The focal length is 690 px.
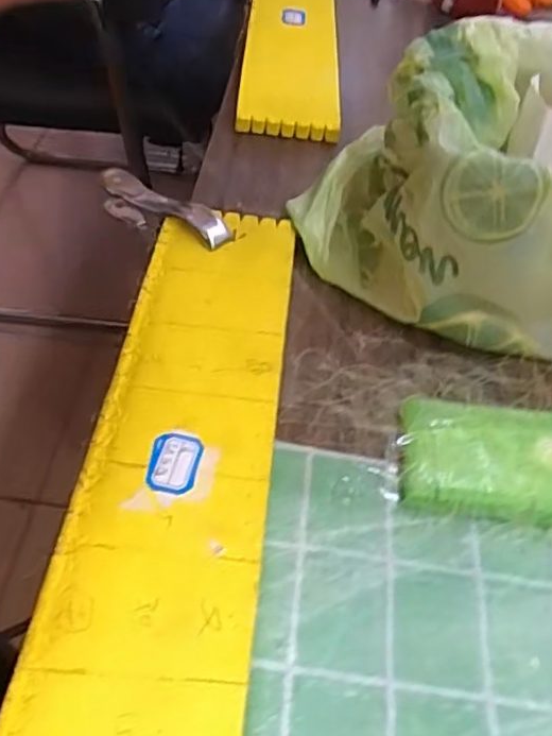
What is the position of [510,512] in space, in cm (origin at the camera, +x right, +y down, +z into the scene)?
(10.5, 6.4, 31.5)

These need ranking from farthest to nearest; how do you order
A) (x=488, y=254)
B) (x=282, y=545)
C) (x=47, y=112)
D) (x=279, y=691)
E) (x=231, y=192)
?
1. (x=47, y=112)
2. (x=231, y=192)
3. (x=488, y=254)
4. (x=282, y=545)
5. (x=279, y=691)

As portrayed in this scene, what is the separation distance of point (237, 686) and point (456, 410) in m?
0.162

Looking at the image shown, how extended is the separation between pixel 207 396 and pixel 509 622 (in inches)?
6.40

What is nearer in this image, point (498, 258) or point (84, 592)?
point (84, 592)

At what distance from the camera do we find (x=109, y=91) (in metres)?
0.893

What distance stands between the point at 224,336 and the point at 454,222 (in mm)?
130

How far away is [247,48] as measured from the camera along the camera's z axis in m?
0.580

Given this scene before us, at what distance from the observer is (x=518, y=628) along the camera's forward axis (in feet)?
0.960

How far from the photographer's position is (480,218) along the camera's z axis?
32.7 centimetres

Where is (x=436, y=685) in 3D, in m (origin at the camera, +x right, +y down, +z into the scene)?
(0.062, 0.120, 0.277)

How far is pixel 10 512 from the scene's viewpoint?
103.4cm

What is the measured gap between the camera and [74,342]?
3.991ft

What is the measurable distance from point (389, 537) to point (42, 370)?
1004mm

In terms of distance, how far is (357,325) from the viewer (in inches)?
15.52

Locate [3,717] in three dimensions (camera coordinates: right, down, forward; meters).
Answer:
(-0.091, 0.115, 0.248)

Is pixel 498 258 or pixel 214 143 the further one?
pixel 214 143

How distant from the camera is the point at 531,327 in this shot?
367mm

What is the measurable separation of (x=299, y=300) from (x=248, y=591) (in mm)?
177

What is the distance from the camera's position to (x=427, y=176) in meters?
0.329

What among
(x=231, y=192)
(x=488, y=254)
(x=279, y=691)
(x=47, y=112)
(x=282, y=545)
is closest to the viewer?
(x=279, y=691)

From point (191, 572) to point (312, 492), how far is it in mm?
68
